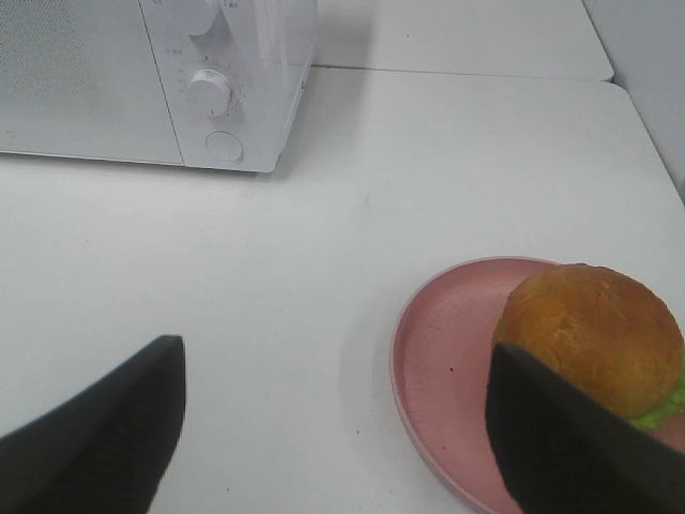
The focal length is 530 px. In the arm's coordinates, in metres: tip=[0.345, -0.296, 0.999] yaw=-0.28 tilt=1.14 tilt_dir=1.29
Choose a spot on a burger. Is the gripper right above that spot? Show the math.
Burger: pixel (590, 334)
Where the gripper would land: below the picture
Offset right in the picture ≈ 0.140 m
Offset up in the picture ≈ 0.106 m
Picture right, in the arm's axes = (cos(yaw), sin(yaw)) = (cos(-0.28), sin(-0.28)) = (0.961, -0.276)
Picture up, in the arm's axes = (-sin(yaw), cos(yaw)) = (0.276, 0.961)
Move = offset right × picture right + offset up × picture up = 0.140 × (0.961, -0.276) + 0.106 × (0.276, 0.961) = (0.164, 0.063) m
New position = tip + move = (0.345, -0.296) + (0.164, 0.063) = (0.509, -0.233) m
Distance to move = √(0.164² + 0.063²) = 0.176 m
Lined up (within 0.02 m)? 0.176 ≥ 0.02, so no
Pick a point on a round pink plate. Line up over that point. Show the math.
Round pink plate: pixel (443, 359)
Where the gripper would land: below the picture
Offset right in the picture ≈ 0.080 m
Offset up in the picture ≈ 0.150 m
Picture right, in the arm's axes = (cos(yaw), sin(yaw)) = (cos(-0.28), sin(-0.28)) = (0.961, -0.276)
Picture up, in the arm's axes = (-sin(yaw), cos(yaw)) = (0.276, 0.961)
Move = offset right × picture right + offset up × picture up = 0.080 × (0.961, -0.276) + 0.150 × (0.276, 0.961) = (0.118, 0.122) m
New position = tip + move = (0.345, -0.296) + (0.118, 0.122) = (0.463, -0.174) m
Distance to move = √(0.118² + 0.122²) = 0.170 m
Lined up to begin with (within 0.02 m)? 0.170 ≥ 0.02, so no
